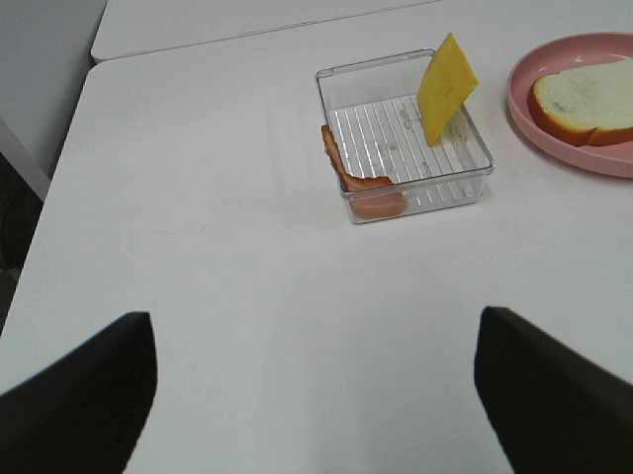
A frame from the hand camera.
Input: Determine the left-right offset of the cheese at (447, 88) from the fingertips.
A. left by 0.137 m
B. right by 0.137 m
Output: B
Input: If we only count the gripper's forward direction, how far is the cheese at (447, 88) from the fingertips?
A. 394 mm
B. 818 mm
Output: A
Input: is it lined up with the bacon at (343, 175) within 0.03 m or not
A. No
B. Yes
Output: A
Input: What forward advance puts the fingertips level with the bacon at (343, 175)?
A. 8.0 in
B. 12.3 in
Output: B
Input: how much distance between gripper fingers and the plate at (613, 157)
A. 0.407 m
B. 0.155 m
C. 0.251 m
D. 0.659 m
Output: A
